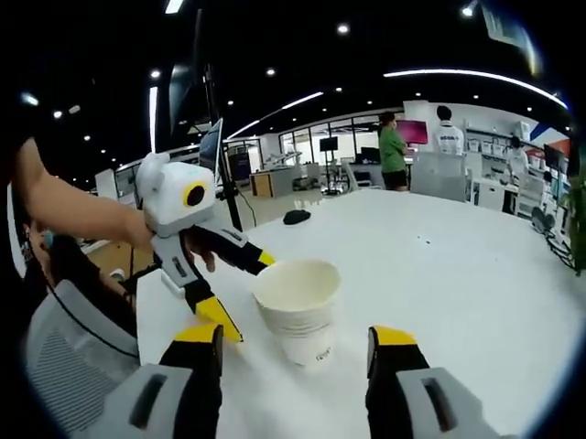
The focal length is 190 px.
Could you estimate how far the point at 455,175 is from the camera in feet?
3.200

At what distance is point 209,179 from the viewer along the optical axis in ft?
0.587

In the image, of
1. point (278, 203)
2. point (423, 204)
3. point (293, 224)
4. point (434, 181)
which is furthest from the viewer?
point (278, 203)

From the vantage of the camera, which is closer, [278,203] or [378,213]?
[378,213]

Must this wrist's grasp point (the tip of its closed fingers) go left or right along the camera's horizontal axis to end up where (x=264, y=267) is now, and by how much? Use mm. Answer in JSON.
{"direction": "left", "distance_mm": 47}

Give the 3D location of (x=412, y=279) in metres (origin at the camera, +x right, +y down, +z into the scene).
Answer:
(0.210, 0.077, 0.292)

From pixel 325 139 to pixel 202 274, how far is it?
4.677 metres

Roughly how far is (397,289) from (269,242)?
13.93 inches

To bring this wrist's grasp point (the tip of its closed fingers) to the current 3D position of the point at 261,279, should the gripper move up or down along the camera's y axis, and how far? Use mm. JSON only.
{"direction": "up", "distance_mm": 20}

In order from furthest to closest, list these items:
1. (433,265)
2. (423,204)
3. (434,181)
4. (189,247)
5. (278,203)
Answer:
(278,203) → (434,181) → (423,204) → (433,265) → (189,247)

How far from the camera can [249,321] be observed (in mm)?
263

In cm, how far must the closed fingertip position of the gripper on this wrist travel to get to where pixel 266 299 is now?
3.4

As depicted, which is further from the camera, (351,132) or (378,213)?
(351,132)

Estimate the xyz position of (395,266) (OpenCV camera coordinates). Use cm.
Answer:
(19.6, 5.9, 33.7)

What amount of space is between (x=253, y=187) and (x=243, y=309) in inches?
213.92

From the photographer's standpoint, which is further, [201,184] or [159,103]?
[159,103]

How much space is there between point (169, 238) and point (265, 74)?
4003 millimetres

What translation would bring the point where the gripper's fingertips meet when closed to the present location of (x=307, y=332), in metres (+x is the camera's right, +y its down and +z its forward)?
(-0.002, 0.018, 0.007)

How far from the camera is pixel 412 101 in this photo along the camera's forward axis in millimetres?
3273

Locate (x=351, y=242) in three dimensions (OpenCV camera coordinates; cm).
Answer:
(13.9, 1.6, 45.9)

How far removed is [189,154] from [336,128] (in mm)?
4630

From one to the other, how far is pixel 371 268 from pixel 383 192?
31.17 inches

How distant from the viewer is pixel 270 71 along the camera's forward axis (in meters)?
2.602

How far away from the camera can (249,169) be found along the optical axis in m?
5.412

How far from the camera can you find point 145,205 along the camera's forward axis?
0.162 meters

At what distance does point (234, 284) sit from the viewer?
35.7cm

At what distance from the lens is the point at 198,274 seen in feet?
0.562
